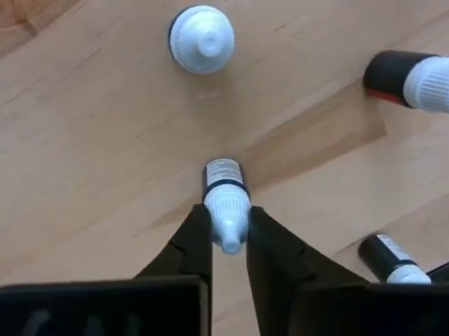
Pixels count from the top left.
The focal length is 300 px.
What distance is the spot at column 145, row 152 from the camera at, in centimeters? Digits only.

13.3

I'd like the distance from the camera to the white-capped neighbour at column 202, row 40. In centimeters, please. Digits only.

7.3

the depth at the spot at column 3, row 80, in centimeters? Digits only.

11.0

